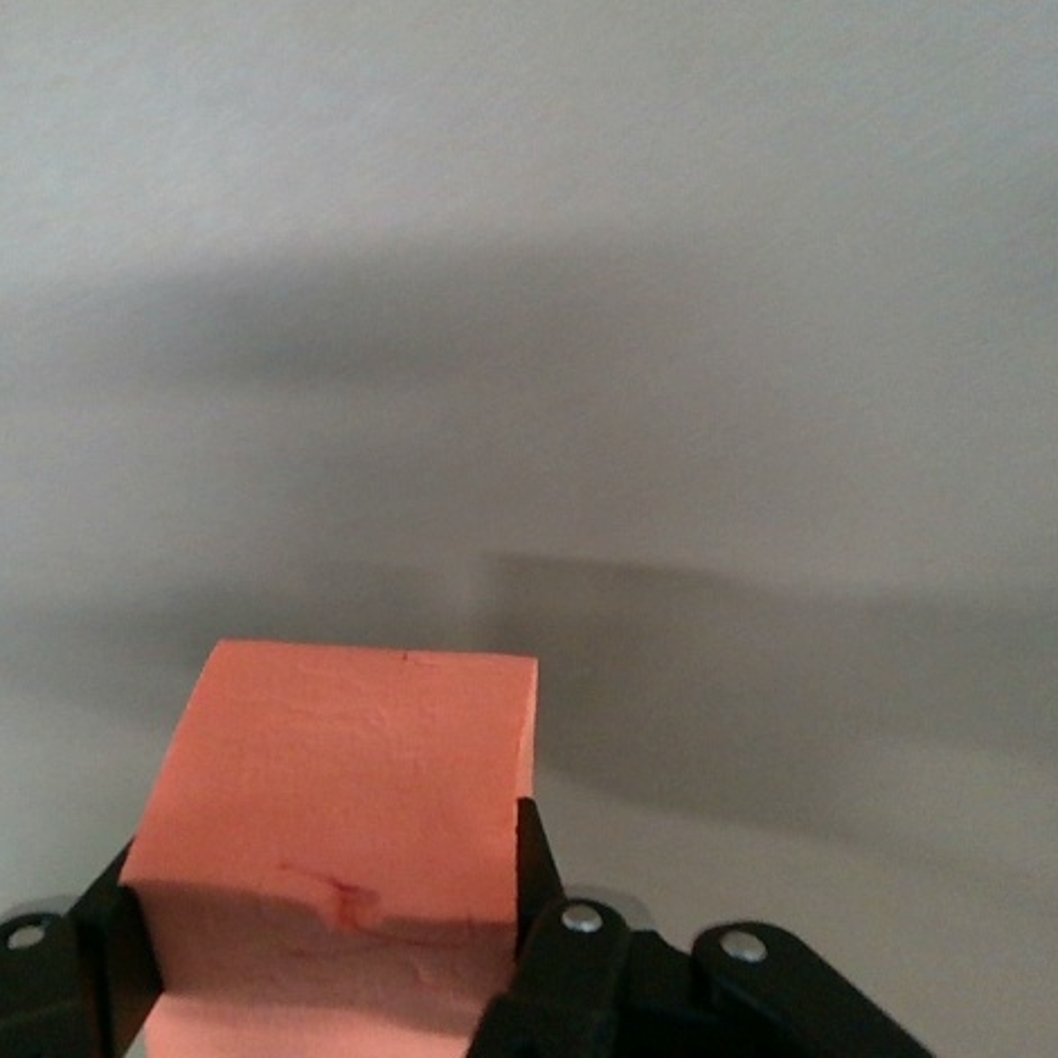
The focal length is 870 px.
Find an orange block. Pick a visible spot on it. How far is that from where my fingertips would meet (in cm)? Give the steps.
Where the fingertips would meet: pixel (344, 838), depth: about 16.4 cm
Orange block: pixel (323, 856), depth: about 13.9 cm
Ahead = object depth - fingertip depth = 13.9 - 16.4 = -2.5 cm
Right of the fingertips: about -0.2 cm
Down from the fingertips: about -0.6 cm
Total distance = sqrt(ahead^2 + right^2 + down^2) = sqrt((-2.5)^2 + (-0.2)^2 + (-0.6)^2) = 2.6 cm
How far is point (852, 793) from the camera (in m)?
0.222
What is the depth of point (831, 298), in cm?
18.3
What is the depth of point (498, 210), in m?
0.200
